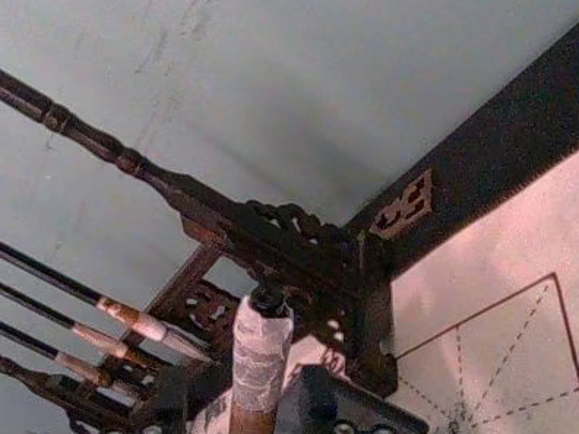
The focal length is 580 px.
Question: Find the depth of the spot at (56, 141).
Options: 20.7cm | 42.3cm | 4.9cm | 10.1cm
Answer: 42.3cm

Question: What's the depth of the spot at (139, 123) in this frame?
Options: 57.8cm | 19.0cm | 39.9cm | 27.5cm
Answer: 39.9cm

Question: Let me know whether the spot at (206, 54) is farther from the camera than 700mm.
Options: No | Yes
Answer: No

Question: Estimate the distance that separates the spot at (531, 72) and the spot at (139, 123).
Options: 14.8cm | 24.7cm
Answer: 24.7cm

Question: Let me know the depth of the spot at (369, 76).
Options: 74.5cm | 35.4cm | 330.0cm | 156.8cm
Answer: 35.4cm

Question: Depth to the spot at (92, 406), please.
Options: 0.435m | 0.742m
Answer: 0.435m

